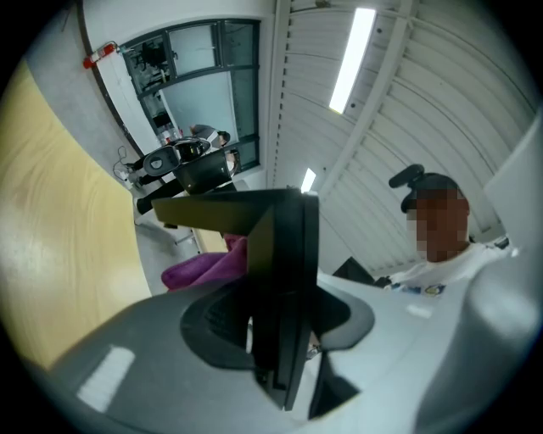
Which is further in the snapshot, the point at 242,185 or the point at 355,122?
the point at 242,185

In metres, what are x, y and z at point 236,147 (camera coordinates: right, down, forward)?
(-0.859, -1.595, 2.806)

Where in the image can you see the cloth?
(198, 269)

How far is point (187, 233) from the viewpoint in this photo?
7.693 ft

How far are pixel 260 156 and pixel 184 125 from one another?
2069 mm

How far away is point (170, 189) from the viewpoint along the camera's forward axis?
49.30 inches

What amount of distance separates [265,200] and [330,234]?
3036 millimetres

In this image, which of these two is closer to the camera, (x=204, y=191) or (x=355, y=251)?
(x=204, y=191)

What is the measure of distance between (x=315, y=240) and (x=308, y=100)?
2.430 meters

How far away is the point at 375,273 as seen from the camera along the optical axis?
6.076ft

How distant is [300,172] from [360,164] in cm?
138.7

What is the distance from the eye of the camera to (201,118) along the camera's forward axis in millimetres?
1884

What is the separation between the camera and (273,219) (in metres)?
0.076

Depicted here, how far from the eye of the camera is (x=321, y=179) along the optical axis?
2272 millimetres

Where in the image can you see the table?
[50, 255]

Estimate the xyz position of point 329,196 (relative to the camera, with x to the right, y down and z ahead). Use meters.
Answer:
(1.083, -0.327, 2.285)

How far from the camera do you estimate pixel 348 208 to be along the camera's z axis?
2.021 metres

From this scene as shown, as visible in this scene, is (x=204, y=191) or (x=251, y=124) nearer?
(x=204, y=191)

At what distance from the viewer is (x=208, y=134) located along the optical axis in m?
1.357
